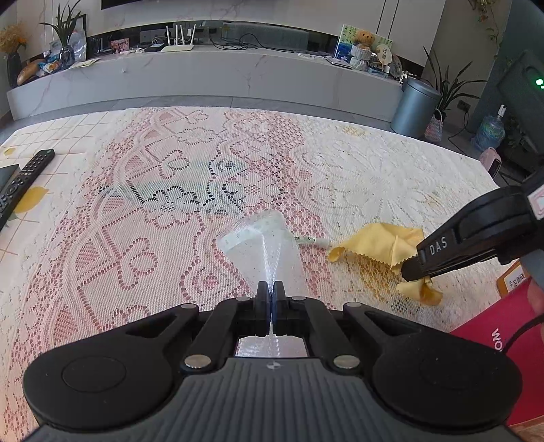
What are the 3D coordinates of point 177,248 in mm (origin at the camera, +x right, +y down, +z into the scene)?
(-84, 19, 212)

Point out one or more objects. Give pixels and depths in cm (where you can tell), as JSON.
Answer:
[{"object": "TV remote", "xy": [25, 177]}, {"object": "white router", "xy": [178, 49], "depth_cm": 116.5}, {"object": "long marble-look media console", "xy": [203, 73], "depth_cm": 127.3}, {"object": "teddy bear", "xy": [364, 38], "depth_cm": 126.2}, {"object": "grey pedal bin", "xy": [416, 107], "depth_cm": 128.5}, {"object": "lace tablecloth", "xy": [357, 163]}]

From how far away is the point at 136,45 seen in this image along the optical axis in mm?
1224

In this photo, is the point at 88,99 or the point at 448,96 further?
the point at 448,96

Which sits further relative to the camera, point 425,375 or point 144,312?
point 144,312

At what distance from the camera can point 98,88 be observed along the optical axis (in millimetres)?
1193

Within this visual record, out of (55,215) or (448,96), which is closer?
(55,215)

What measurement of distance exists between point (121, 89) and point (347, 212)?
5.510 ft

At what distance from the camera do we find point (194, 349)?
6.4 centimetres

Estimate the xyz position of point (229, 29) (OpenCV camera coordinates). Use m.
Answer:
(-0.286, -1.297, 1.274)

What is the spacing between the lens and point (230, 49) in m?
1.234

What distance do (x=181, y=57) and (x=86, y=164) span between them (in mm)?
1314

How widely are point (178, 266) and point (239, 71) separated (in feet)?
4.756

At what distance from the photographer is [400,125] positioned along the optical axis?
143.9cm

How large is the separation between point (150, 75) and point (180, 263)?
1551 millimetres

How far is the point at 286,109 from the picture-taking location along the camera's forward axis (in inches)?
55.18

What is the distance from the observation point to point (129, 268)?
0.625 feet

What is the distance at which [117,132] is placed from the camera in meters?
0.323
